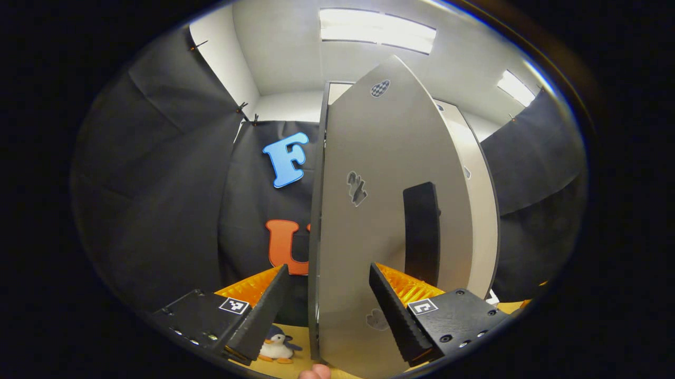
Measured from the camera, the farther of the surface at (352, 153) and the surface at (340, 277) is the surface at (352, 153).
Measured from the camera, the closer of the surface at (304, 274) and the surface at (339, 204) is the surface at (339, 204).
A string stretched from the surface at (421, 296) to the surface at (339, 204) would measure 20.4 cm.
